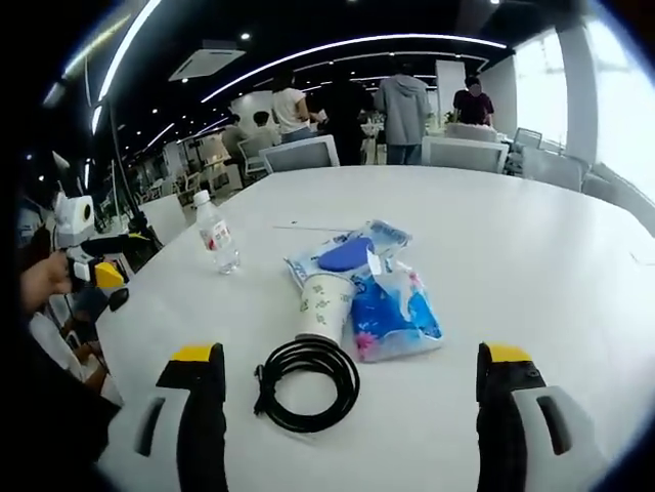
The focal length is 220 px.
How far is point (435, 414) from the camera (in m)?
0.168
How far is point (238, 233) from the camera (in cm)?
57.8
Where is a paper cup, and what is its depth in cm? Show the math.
Location: (329, 292)
Opposite edges: (301, 303), (349, 311)
Apparent span = √((349 − 301)² + (311 − 303)²) = 49 px
Actual span ≈ 5.9 cm
Distance from the camera = focal length × actual span / apparent span = 220 × 5.9 / 49 = 26.5 cm
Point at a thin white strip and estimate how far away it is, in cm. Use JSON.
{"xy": [228, 86], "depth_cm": 352.4}
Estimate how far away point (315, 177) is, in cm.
91.3
